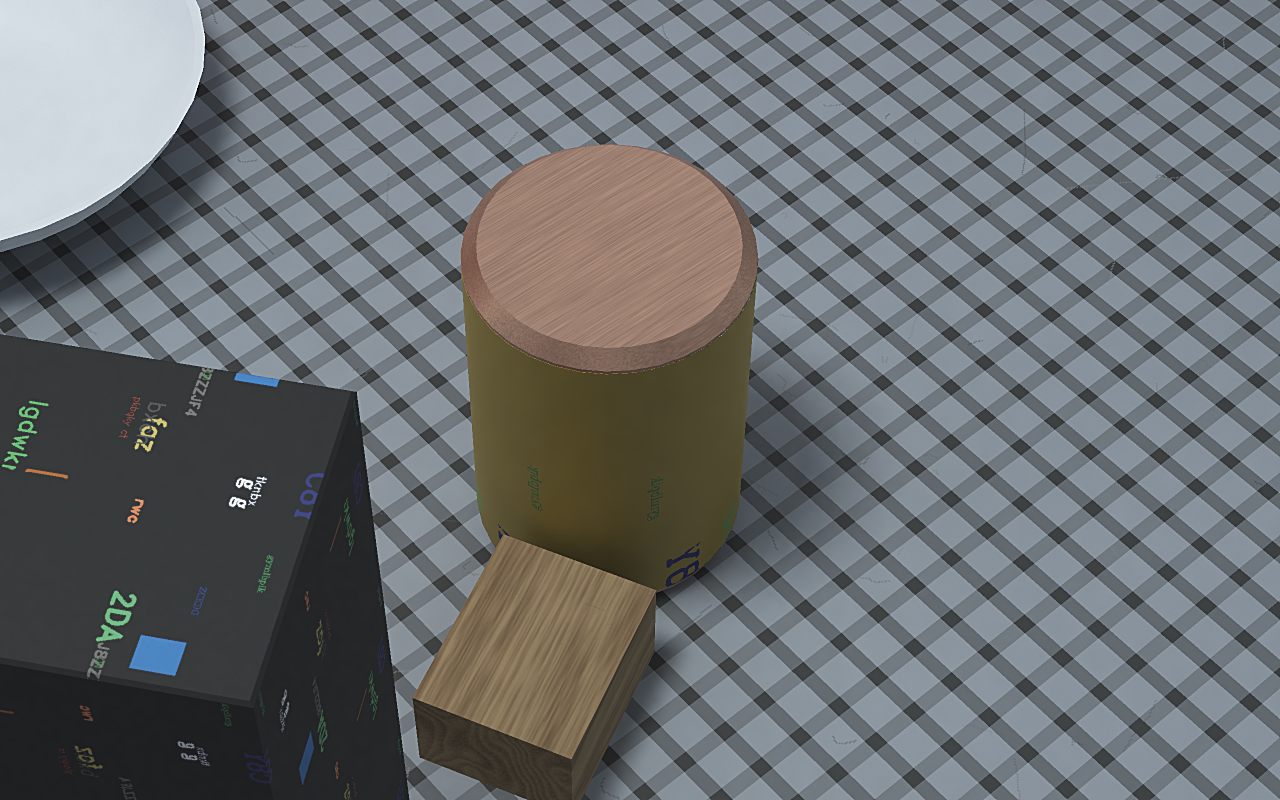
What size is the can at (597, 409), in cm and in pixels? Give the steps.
Physical span ≈ 11.2 cm
Edges: (585, 563), (618, 145)
Apparent span = sqrt((618 - 585)^2 + (563 - 145)^2) = 419 px
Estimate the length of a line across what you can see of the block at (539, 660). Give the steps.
Physical span ≈ 6.2 cm
Edges: (481, 780), (587, 565)
Apparent span = sqrt((587 - 481)^2 + (780 - 565)^2) = 240 px
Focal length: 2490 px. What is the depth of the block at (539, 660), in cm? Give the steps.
Distance = focal length * physical span / apparent span = 2490 * 6.2 / 240 = 64.3 cm
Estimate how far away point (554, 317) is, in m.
0.60
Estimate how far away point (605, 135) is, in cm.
78.8
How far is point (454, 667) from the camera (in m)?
0.63
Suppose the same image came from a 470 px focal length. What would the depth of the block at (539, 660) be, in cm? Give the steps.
Distance = focal length * physical span / apparent span = 470 * 6.2 / 240 = 12.1 cm
